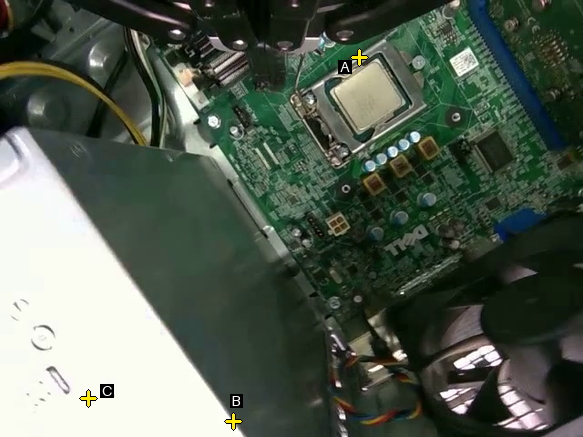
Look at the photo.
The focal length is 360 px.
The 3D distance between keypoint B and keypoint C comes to 3.5 cm.
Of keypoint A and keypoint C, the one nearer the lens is keypoint C.
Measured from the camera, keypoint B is 8.4 cm away.
